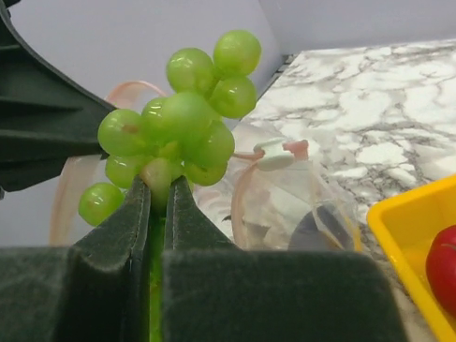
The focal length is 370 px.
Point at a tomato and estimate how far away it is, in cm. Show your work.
Position in the image: (452, 252)
Edges: (451, 227), (451, 314)
Size in pixels = 314 - 227 = 87 px
Actual size: about 6.3 cm
Distance from the camera = focal length * actual size / size in pixels = 370 * 6.3 / 87 = 26.8 cm
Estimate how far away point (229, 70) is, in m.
0.15
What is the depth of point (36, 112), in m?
0.18
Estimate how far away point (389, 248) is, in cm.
30.2
